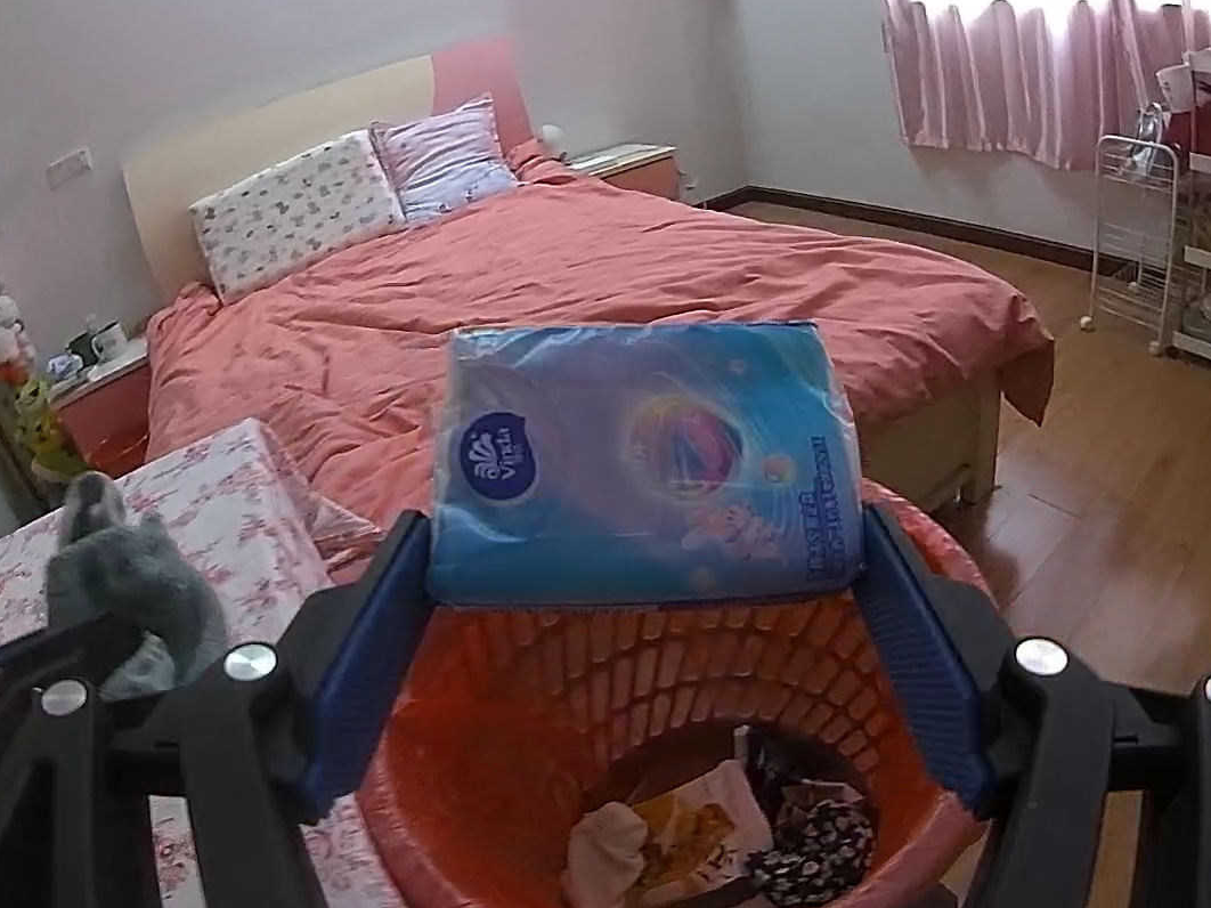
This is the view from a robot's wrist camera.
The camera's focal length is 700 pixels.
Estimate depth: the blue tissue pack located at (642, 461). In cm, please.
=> Approximately 11.6 cm
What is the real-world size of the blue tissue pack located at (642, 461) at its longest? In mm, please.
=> Approximately 73 mm
